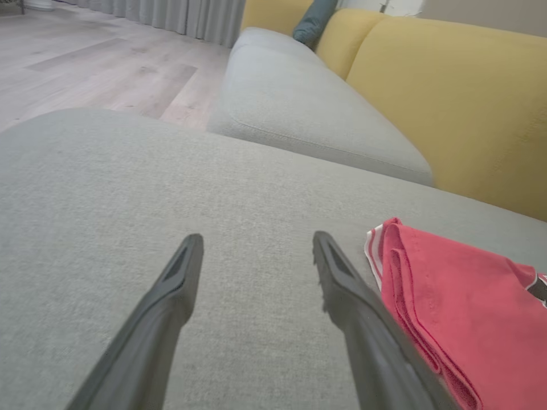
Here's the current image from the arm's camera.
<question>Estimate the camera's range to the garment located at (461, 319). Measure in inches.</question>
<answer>7.6</answer>
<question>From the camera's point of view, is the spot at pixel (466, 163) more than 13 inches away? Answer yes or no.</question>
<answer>Yes</answer>
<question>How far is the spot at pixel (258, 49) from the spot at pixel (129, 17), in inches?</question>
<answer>108.7</answer>
